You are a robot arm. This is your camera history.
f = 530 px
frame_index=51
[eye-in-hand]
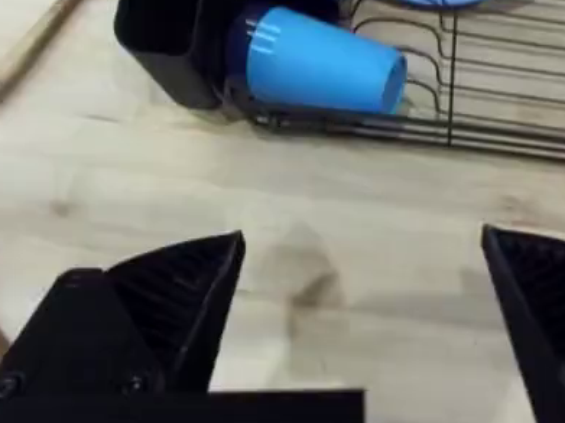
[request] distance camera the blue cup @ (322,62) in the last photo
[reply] Approximately 37.0 cm
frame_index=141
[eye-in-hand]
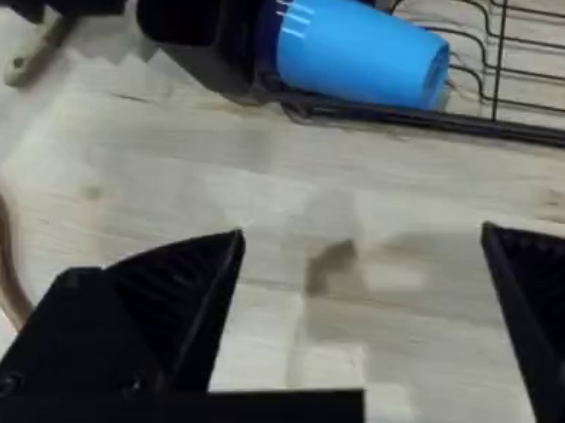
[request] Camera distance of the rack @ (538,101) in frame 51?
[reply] Approximately 45.6 cm
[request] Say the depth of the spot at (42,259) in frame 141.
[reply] Approximately 46.2 cm
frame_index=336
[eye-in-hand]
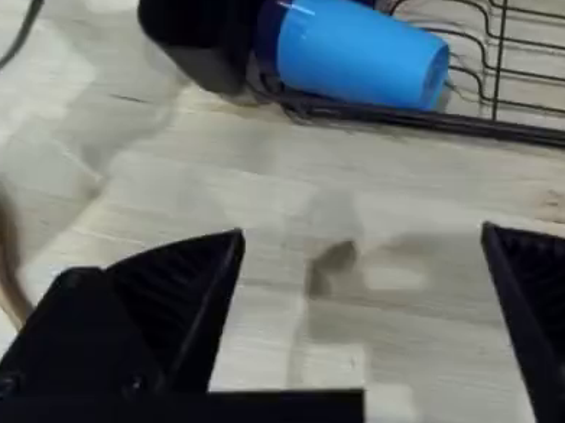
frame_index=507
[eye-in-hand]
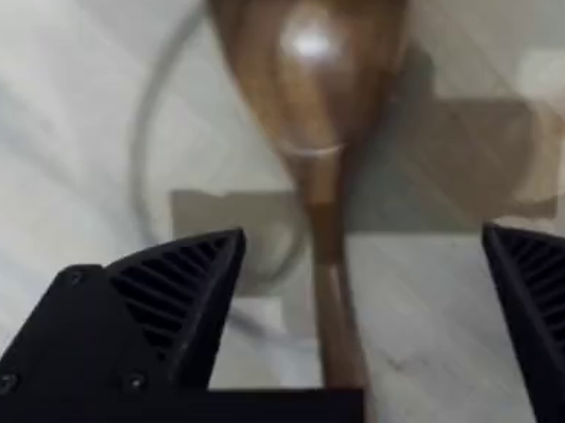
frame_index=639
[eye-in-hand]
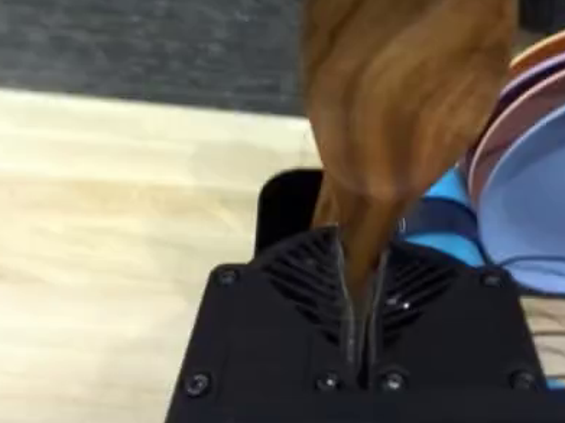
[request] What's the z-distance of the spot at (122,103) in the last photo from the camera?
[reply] Approximately 49.9 cm
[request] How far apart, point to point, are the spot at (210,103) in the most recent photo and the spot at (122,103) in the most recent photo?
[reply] Approximately 130.0 cm
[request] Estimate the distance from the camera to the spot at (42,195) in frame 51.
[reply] Approximately 47.3 cm
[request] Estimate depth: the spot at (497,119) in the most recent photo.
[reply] Approximately 30.6 cm
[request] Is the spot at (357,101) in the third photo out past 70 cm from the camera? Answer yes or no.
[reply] No
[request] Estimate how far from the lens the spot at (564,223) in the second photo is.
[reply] Approximately 40.3 cm
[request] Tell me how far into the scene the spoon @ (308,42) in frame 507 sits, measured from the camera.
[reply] Approximately 17.9 cm
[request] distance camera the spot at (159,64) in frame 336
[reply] Approximately 46.8 cm
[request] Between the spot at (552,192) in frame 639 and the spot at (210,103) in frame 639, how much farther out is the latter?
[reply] Approximately 144.4 cm
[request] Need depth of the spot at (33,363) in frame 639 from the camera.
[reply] Approximately 36.7 cm
